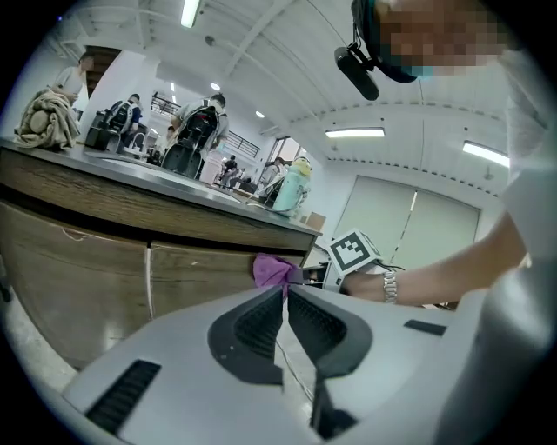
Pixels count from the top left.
closest between the spot at [388, 258] and the spot at [329, 213] - The spot at [388, 258].
the counter at [193, 193] or the spot at [278, 233] nearer camera - The counter at [193, 193].
which farther the spot at [365, 215] vs the spot at [203, 202] - The spot at [365, 215].
the cloth at [271, 269] distance from viewpoint - 28 centimetres.
